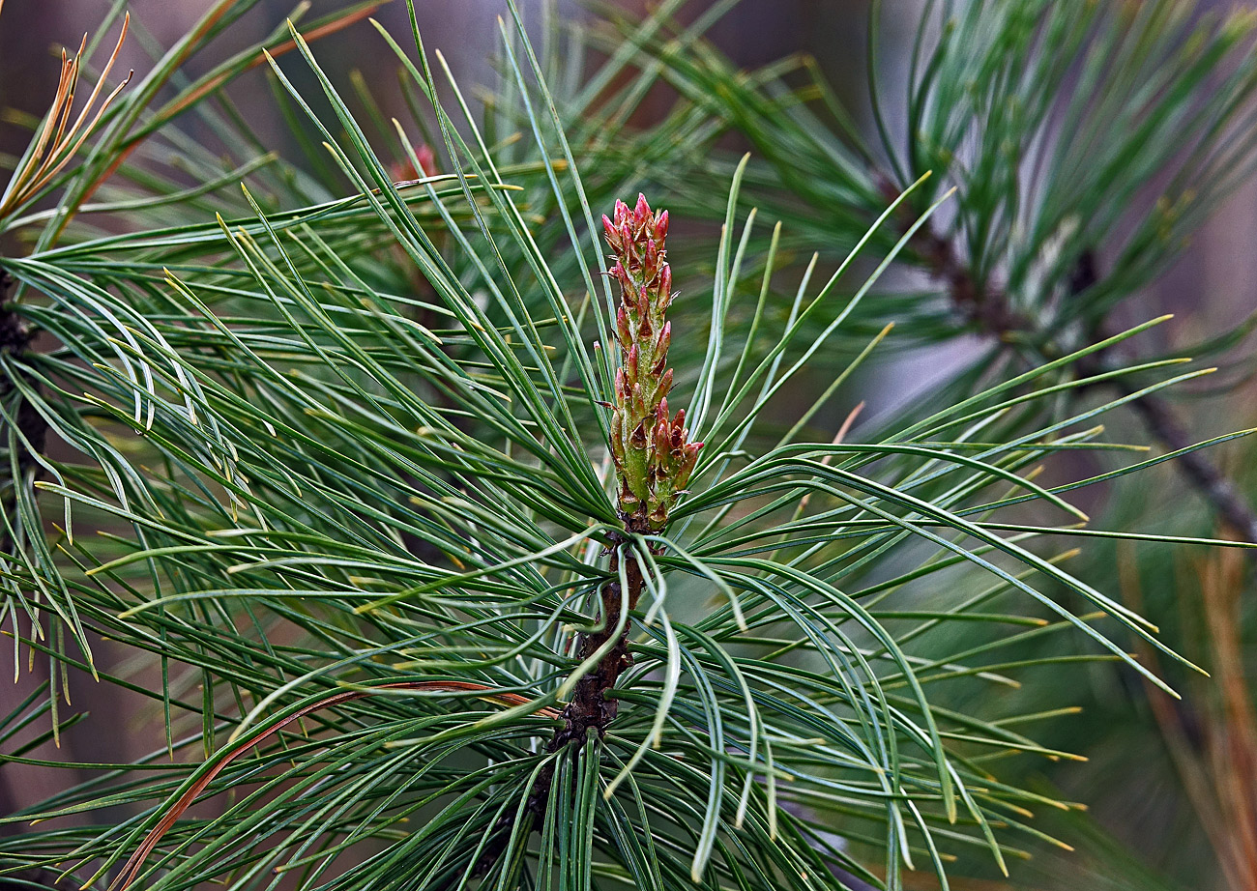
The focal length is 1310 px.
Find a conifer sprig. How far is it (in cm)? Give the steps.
Pixel: (645, 373)
Edges: (637, 197), (653, 530)
Span in the image = √((653 − 637)² + (530 − 197)²) = 333 px
True span ≈ 6.0 cm
Distance = focal length × true span / span in the image = 1310 × 6.0 / 333 = 23.6 cm
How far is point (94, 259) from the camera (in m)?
0.282
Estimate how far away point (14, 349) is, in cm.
27.7
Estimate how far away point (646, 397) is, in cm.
23.7
